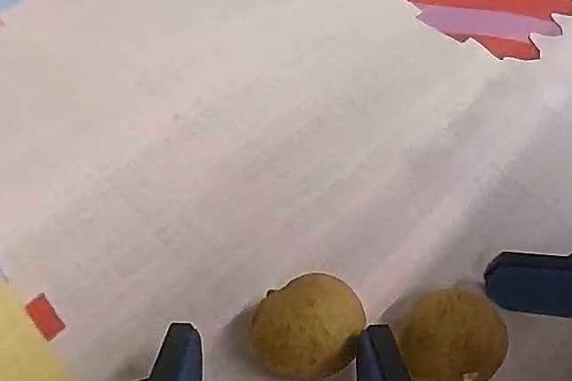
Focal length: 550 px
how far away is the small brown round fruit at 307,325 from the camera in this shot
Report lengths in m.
0.122 metres
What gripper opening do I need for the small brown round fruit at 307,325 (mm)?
27 millimetres
